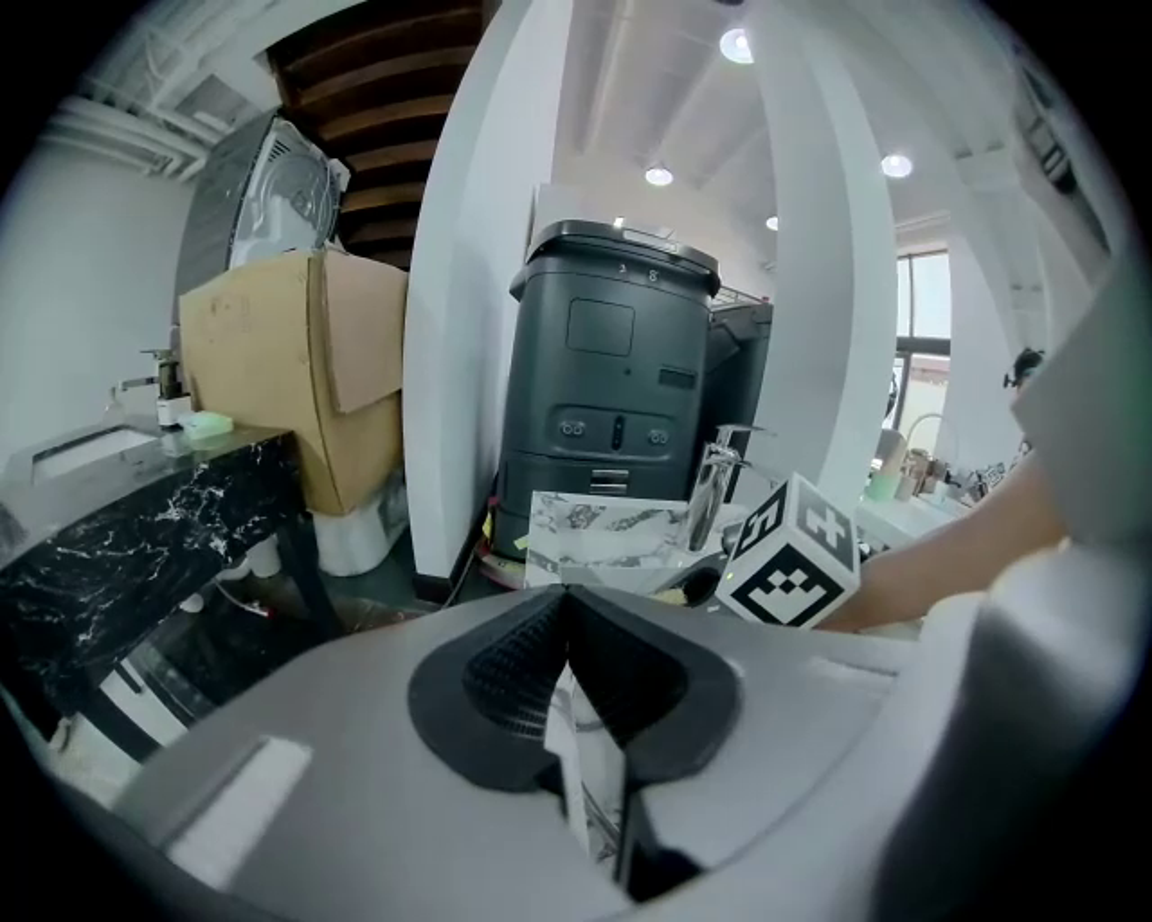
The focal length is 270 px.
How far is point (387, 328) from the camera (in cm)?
44.9
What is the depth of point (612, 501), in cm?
38.2
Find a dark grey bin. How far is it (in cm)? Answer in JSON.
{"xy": [612, 379], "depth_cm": 64.8}
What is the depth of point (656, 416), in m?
0.69
